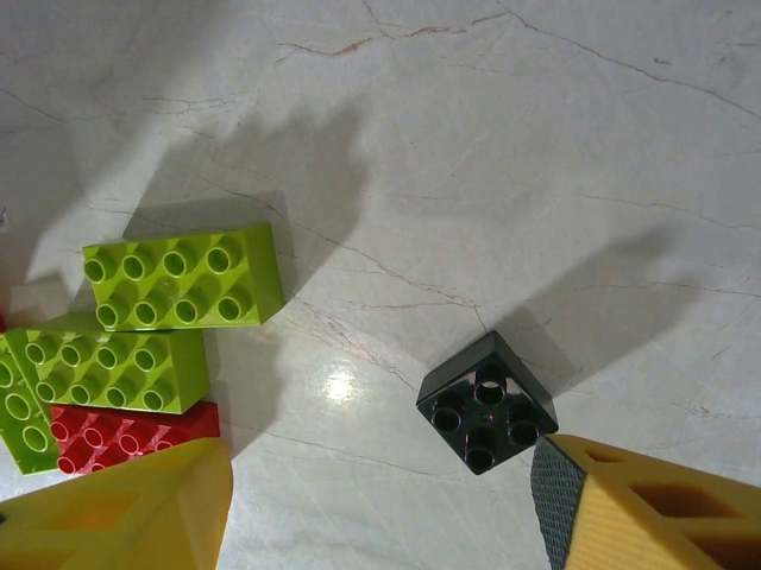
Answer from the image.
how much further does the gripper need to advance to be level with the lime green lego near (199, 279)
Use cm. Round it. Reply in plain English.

7 cm ahead.

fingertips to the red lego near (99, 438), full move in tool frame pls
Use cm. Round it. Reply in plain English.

In the gripper's own frame, the offset from the fingertips to the red lego near (99, 438) is 11 cm to the left, 6 cm down and 7 cm forward.

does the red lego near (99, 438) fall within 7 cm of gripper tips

No

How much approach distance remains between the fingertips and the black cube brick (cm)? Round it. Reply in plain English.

Approx. 4 cm.

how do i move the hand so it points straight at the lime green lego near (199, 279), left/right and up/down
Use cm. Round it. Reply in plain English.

Move 6 cm to the left and 1 cm up to align with the lime green lego near (199, 279).

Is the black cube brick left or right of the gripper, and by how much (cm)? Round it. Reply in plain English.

Probably 3 cm to the right.

